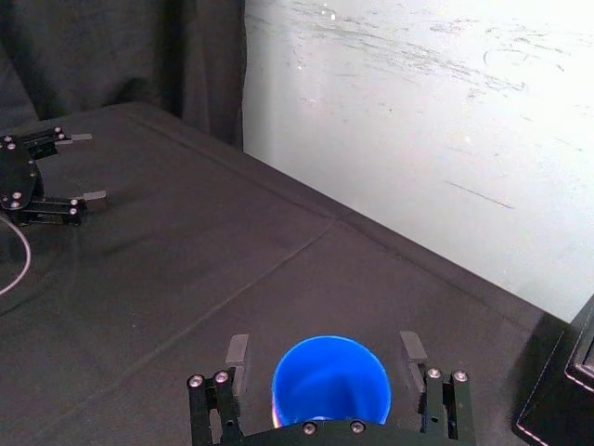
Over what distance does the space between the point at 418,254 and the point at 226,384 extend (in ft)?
1.108

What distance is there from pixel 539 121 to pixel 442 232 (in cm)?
26.4

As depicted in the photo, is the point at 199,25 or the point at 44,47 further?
the point at 199,25

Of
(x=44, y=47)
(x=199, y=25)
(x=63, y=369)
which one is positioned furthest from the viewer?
(x=199, y=25)

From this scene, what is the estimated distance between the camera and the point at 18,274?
1.268 ft

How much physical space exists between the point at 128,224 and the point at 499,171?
0.569 meters

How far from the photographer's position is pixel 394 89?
2.192 feet

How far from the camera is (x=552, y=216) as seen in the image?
56.7 cm

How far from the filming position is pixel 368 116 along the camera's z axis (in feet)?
2.409

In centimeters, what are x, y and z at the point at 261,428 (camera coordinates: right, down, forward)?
(-3.0, 15.2, 27.7)

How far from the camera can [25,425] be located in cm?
27.2

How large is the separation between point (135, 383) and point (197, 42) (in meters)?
0.728

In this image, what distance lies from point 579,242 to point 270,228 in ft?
1.560

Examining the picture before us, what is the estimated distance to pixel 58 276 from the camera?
388 millimetres

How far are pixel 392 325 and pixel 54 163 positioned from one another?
1.832 ft

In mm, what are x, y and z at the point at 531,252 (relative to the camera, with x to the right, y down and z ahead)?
(390, 40, 613)

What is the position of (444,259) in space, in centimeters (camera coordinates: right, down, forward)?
(17.0, 3.7, 43.3)

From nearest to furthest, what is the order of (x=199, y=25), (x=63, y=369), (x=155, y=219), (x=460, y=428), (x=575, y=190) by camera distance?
(x=460, y=428) → (x=63, y=369) → (x=155, y=219) → (x=575, y=190) → (x=199, y=25)

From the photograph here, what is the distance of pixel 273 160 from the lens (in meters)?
1.010

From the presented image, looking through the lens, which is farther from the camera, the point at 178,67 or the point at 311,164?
the point at 311,164

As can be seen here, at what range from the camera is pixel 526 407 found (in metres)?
0.277

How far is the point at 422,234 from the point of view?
2.486 feet

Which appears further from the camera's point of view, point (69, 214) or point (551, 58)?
point (551, 58)
